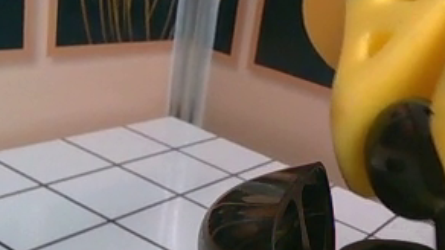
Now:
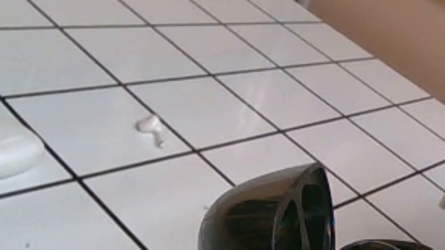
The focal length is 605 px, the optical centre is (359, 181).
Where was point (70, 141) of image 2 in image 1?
out of view
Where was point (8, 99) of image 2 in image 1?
out of view
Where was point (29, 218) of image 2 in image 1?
out of view
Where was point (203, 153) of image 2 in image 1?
out of view
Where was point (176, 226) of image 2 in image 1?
out of view
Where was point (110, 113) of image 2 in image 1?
out of view
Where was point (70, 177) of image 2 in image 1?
out of view
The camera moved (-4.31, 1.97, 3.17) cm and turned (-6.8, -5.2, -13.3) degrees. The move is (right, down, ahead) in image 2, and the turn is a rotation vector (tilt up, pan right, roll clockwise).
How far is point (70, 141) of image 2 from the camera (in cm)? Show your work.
In image 1: out of view, so can't triangulate
Depth: about 42.1 cm
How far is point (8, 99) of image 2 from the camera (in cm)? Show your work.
In image 1: out of view, so can't triangulate
Depth: about 43.0 cm
